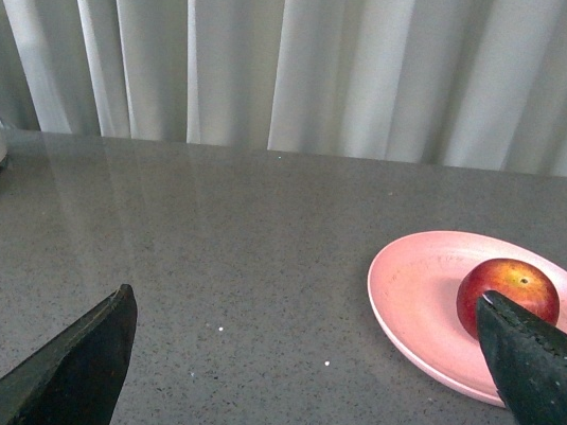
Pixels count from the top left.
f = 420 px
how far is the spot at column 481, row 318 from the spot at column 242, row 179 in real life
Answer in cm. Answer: 58.9 cm
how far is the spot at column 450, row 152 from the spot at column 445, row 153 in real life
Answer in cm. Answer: 1.1 cm
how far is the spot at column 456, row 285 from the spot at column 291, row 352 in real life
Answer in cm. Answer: 20.5 cm
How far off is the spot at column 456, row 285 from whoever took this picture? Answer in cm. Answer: 46.7 cm
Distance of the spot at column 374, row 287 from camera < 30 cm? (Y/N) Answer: N
